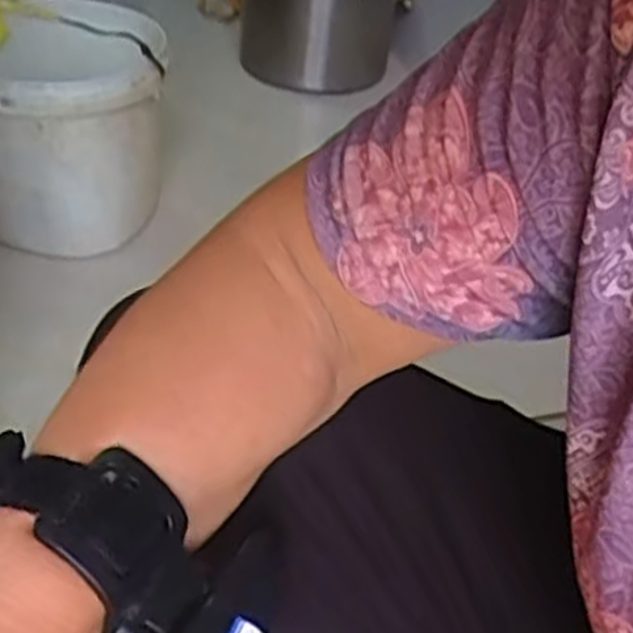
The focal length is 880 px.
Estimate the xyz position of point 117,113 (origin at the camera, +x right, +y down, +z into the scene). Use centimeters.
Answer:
(-23.5, -23.9, 104.6)

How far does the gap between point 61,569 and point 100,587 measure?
0.012 meters

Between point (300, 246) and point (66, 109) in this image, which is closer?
point (300, 246)

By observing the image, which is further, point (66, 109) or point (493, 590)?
point (66, 109)

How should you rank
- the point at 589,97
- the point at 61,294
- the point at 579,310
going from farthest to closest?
the point at 61,294, the point at 579,310, the point at 589,97

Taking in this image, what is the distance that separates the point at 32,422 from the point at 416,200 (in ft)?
2.298

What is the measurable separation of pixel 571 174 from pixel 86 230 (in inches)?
38.19

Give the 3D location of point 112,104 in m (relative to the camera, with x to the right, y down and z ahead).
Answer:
(-0.238, -0.247, 1.033)

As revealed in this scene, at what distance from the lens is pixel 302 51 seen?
1.592 m

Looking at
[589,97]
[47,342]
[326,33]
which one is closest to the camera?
[589,97]

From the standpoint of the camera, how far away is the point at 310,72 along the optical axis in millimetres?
1608

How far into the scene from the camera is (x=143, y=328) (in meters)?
0.286

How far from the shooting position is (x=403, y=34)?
1.676m

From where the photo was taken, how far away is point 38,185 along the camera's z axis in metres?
1.050

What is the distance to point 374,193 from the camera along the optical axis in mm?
271

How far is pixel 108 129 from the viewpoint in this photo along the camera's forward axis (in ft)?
3.461

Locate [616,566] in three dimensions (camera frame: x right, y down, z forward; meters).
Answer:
(0.086, 0.072, 0.252)

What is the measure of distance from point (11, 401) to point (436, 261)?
70.9cm

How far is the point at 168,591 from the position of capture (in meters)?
0.260

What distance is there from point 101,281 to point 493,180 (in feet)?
3.103

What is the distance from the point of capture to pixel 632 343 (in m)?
0.245

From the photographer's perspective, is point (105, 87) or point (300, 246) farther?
point (105, 87)

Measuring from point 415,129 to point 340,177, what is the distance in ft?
0.103
